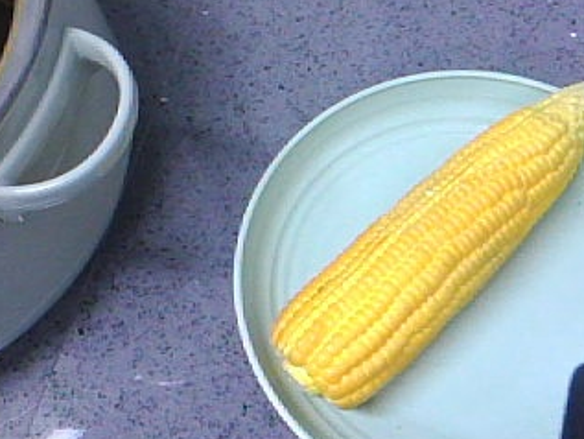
Along the viewing direction, how far away is the spot at x=122, y=227?
A. 17 inches
B. 8 inches
C. 4 inches
D. 2 inches
A. 17 inches
Would you say the spot at x=177, y=8 or the spot at x=524, y=336 is farther from the camera?
A. the spot at x=524, y=336
B. the spot at x=177, y=8
B. the spot at x=177, y=8
i need the depth for the spot at x=350, y=135
A. 17 inches
B. 33 inches
C. 65 inches
A. 17 inches
